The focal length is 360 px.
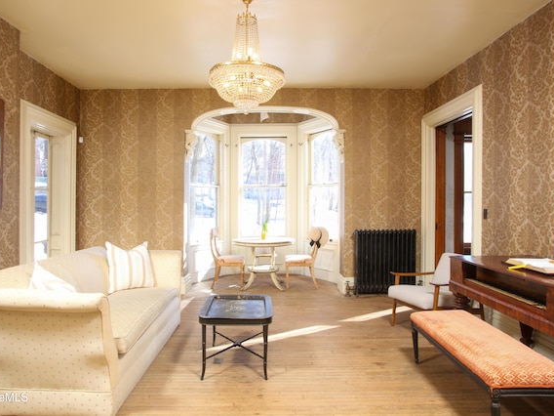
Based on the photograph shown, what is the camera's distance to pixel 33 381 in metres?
2.00

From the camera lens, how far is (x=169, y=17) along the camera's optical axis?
3189 mm

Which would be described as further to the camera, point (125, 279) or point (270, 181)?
point (270, 181)

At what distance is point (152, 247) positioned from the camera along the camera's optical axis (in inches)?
200

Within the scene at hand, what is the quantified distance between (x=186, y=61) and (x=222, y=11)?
1201 millimetres

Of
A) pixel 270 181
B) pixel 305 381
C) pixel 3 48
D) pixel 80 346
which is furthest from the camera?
pixel 270 181

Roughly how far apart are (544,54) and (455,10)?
2.65ft

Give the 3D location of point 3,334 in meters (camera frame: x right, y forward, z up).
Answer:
(-1.49, 1.91, -0.69)

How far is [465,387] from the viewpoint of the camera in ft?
8.35

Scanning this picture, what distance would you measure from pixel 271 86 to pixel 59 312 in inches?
86.1

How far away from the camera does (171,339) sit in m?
3.35

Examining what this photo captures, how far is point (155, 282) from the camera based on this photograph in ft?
11.6

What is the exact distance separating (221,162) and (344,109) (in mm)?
2344

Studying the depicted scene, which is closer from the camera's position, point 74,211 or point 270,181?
point 74,211

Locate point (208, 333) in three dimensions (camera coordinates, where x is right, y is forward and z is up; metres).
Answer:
(-0.68, 3.51, -1.23)

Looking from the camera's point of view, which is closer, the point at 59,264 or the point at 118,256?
the point at 59,264

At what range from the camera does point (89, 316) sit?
188 centimetres

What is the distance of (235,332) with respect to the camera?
353 cm

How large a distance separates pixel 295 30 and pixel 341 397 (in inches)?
125

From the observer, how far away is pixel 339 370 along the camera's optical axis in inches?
109

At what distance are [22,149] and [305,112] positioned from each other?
357 cm

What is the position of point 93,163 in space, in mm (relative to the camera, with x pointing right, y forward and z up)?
(-2620, 5027, 632)

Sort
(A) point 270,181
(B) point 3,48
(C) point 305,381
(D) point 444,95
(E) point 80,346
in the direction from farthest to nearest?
(A) point 270,181 → (D) point 444,95 → (B) point 3,48 → (C) point 305,381 → (E) point 80,346
